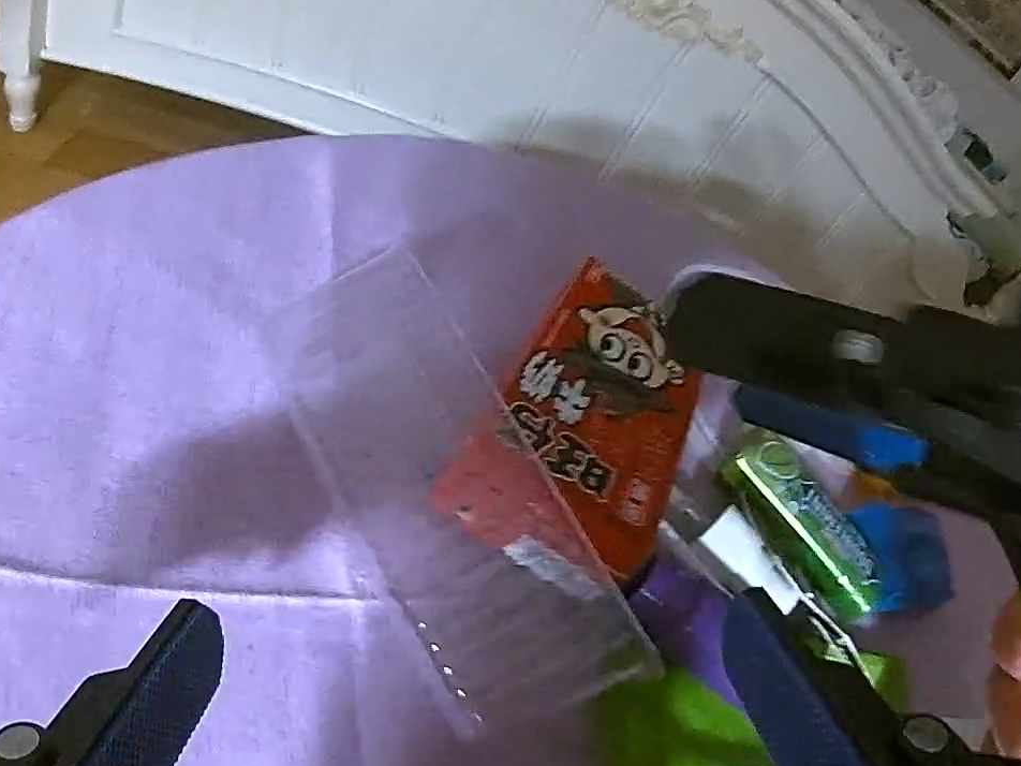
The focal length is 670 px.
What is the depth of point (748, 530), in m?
0.187
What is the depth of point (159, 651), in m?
0.087
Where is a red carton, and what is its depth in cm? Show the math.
Position in the image: (596, 400)
Edges: (505, 378), (670, 485)
Size in pixels = sqrt((670 - 505)^2 + (485 - 378)^2) = 197 px
Physical size: about 4.8 cm
Distance = focal length * physical size / size in pixels = 670 * 4.8 / 197 = 16.3 cm
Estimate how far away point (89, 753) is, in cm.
6.4
